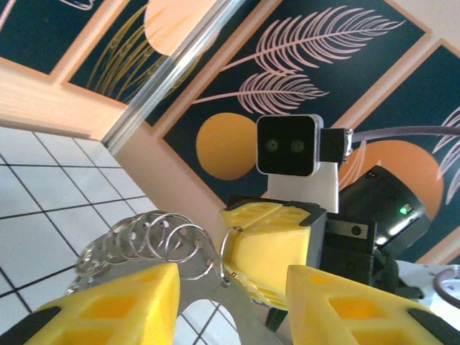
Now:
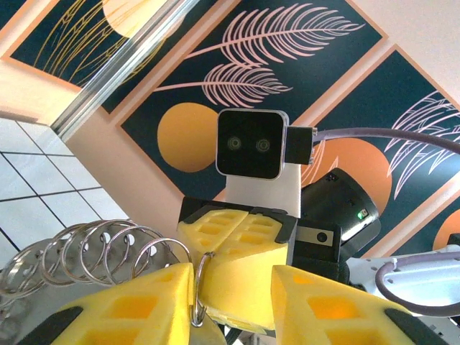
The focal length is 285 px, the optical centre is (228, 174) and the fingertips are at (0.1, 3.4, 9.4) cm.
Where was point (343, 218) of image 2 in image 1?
[385, 214]
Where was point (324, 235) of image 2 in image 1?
[358, 228]
